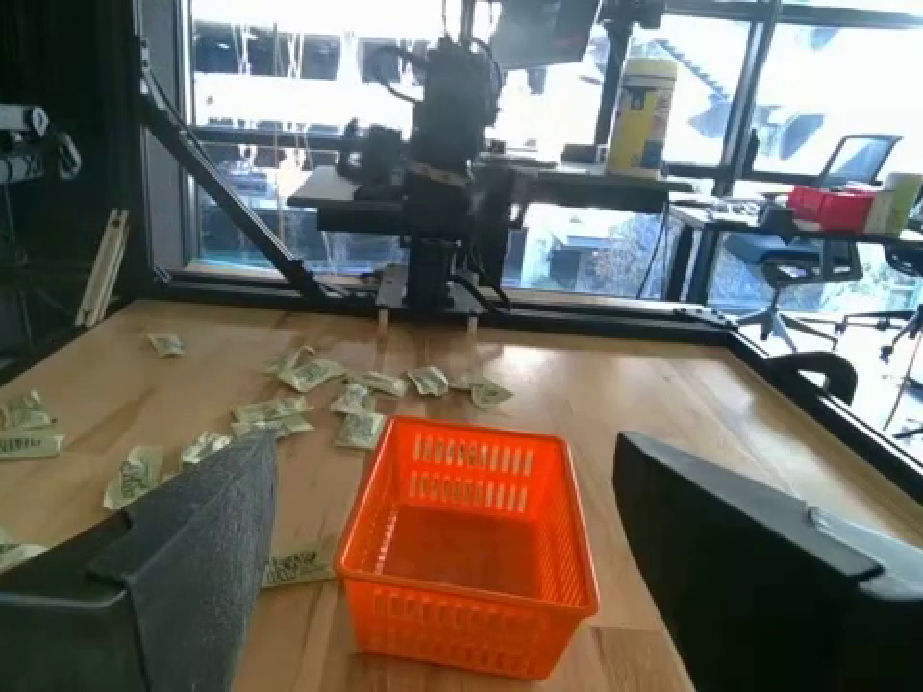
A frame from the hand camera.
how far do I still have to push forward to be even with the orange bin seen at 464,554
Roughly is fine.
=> 21 cm.
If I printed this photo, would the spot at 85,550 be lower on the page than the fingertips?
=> Yes.
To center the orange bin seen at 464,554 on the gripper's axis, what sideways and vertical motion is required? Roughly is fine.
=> 3 cm to the right / 19 cm down.
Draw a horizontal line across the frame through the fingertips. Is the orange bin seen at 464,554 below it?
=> Yes.
